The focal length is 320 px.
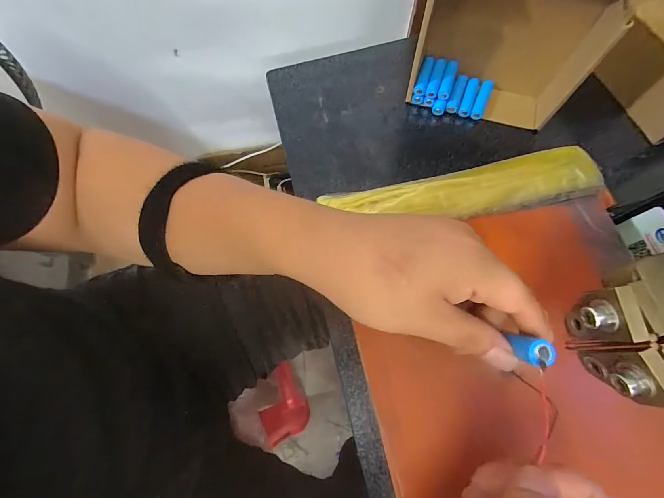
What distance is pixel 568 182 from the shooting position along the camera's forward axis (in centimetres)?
23.8

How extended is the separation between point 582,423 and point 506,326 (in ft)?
0.293

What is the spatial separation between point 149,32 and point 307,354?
2.762ft

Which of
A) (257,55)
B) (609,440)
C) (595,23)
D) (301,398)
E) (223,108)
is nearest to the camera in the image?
(609,440)

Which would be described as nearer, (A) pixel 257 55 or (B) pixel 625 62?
(B) pixel 625 62

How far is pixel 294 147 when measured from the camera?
0.396 meters

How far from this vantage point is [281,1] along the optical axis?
596 mm

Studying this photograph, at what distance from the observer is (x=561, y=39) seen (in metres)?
0.336

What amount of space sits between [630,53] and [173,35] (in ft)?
2.272

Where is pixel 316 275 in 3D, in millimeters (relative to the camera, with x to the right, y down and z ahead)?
(-9, 16, 192)

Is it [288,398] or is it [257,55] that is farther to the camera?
[288,398]

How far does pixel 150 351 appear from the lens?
399mm

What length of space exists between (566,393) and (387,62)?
41.3 cm

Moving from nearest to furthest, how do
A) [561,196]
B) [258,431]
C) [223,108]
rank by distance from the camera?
[561,196] < [258,431] < [223,108]

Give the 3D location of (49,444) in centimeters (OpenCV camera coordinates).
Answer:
(-28.8, 20.0, 32.9)

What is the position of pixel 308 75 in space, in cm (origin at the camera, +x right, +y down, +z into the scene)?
(-3.1, -22.6, 42.3)

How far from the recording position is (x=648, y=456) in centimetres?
19.3

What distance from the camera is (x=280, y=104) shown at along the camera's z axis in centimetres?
42.2

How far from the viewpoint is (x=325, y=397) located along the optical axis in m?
0.968

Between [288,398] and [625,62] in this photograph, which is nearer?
[625,62]

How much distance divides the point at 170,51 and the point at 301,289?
0.557 m

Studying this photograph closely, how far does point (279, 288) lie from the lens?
42.7 centimetres
